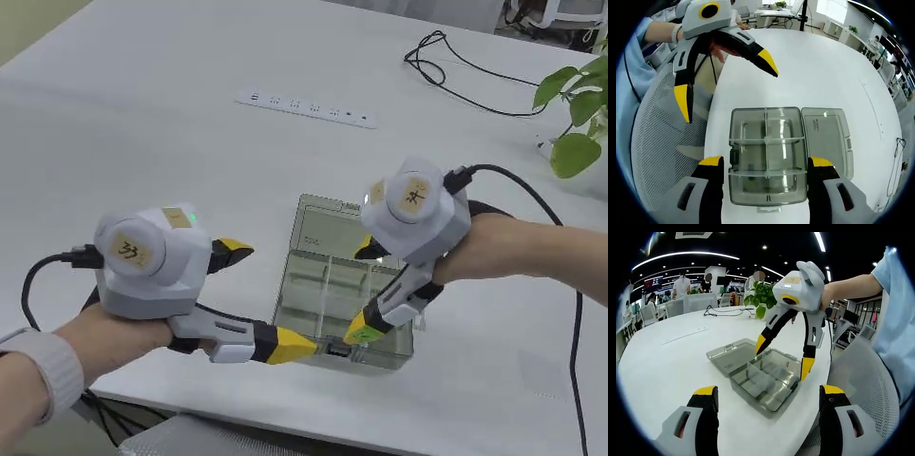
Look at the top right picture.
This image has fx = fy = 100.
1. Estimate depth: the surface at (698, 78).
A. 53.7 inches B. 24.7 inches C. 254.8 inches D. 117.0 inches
A
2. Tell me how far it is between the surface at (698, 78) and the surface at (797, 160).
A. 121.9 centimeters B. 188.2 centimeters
B
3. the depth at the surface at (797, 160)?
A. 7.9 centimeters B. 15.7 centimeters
B
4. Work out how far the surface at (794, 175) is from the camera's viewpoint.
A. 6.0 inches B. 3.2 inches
A
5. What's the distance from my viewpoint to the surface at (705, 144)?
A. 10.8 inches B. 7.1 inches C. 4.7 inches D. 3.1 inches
B
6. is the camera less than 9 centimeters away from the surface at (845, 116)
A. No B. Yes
A
